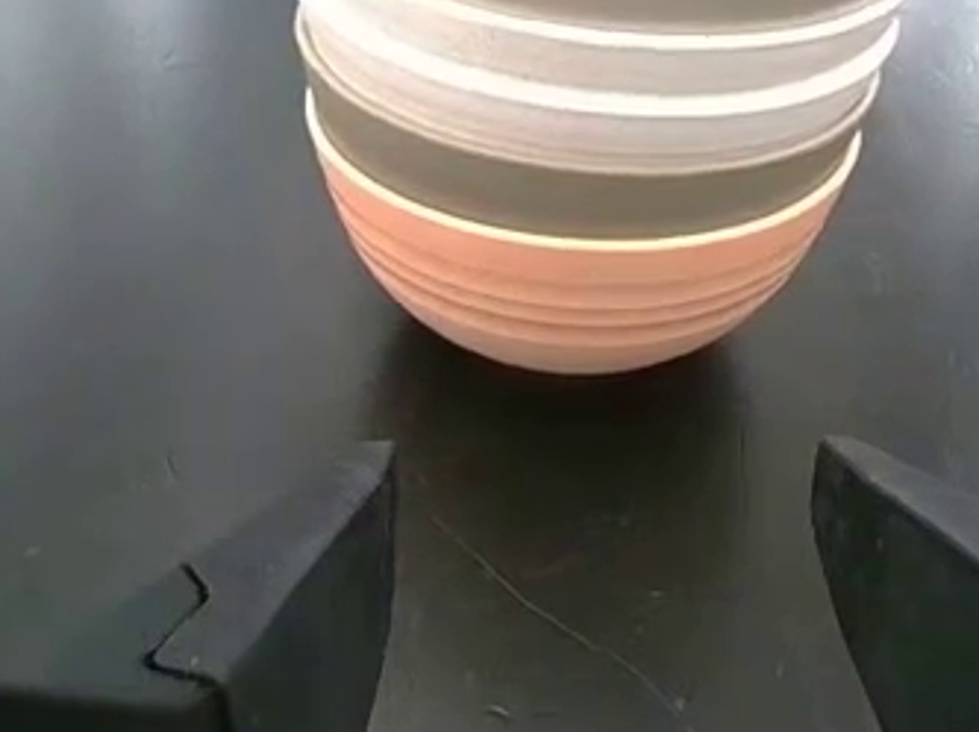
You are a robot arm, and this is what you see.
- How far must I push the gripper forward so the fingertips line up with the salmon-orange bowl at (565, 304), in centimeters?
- 11.2 centimeters
